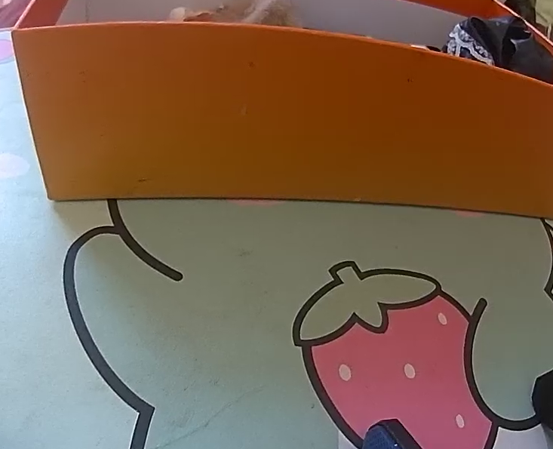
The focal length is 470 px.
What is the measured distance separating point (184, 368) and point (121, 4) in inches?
6.63

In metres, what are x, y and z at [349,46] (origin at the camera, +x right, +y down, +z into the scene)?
(0.023, -0.052, 0.129)

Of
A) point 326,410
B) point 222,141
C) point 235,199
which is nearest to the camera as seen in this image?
point 326,410

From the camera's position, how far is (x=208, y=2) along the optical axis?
20.6 centimetres

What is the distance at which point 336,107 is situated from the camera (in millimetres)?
145

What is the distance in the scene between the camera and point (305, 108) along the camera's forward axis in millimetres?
144

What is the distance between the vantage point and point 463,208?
19.2 cm

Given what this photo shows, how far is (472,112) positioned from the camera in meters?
0.151

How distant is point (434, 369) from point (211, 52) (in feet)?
0.373

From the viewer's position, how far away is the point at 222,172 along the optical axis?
0.158m

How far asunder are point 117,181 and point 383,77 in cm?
9.4

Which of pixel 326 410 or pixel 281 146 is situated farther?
pixel 281 146

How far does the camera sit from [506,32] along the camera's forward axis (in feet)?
0.632

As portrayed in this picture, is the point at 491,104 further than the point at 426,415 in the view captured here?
Yes

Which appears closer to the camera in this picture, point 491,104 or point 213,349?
point 213,349

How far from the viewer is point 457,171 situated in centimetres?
17.4

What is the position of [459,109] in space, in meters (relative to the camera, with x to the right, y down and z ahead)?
(0.064, -0.040, 0.149)

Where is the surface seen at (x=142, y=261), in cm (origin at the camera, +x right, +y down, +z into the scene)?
(-4.2, 1.1, 14.2)

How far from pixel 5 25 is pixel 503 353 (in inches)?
15.47

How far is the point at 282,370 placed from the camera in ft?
0.410

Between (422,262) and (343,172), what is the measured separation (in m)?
0.043

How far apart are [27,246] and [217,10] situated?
0.142 metres

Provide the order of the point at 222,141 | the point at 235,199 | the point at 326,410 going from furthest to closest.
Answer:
the point at 235,199 → the point at 222,141 → the point at 326,410
